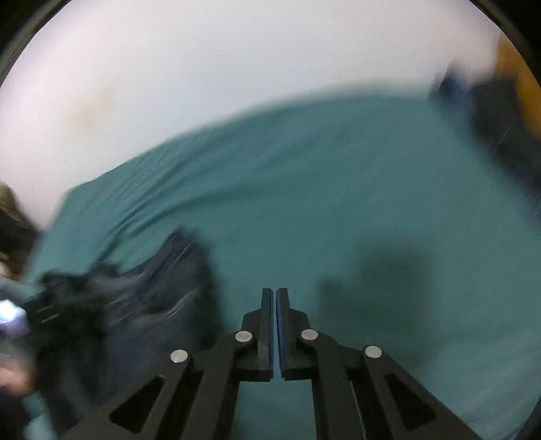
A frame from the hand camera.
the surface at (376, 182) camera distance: 32.3cm
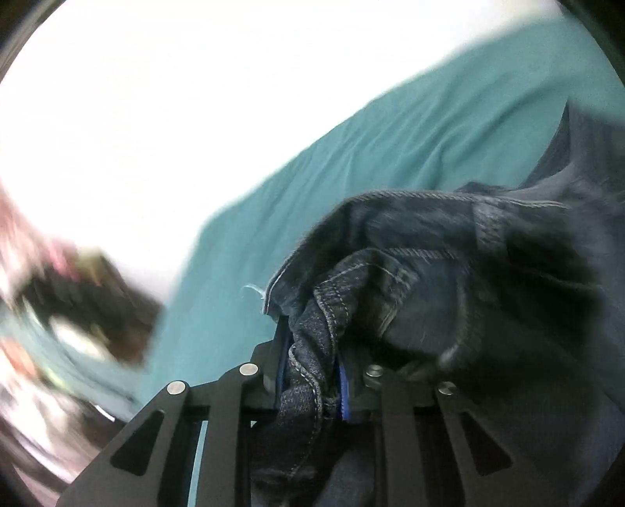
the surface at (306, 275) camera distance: 11.7cm
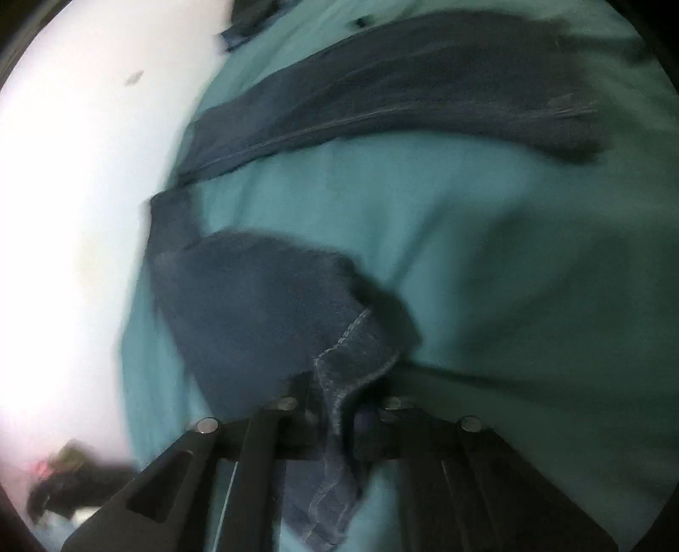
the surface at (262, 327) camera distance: 13.8cm
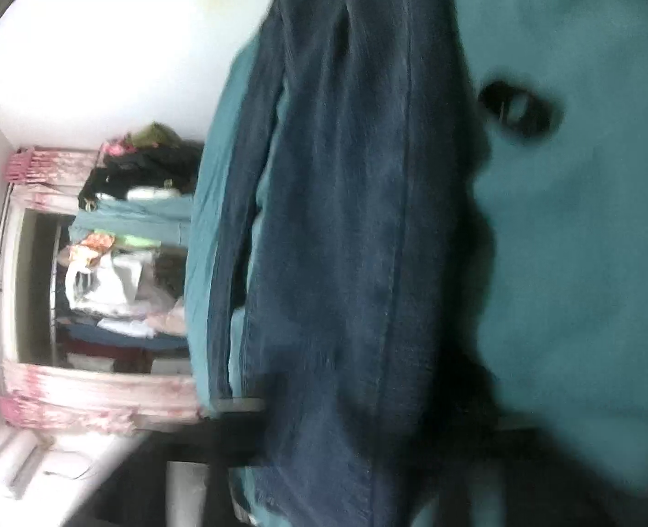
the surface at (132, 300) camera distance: 156.6cm
